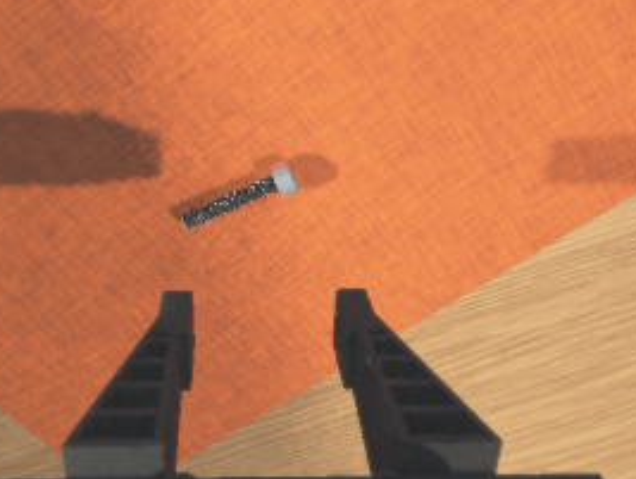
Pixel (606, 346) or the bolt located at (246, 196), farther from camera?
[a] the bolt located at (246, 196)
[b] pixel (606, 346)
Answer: [b] pixel (606, 346)
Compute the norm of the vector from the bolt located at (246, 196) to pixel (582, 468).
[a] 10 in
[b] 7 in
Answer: [a] 10 in
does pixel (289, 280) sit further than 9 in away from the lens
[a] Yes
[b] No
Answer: [a] Yes
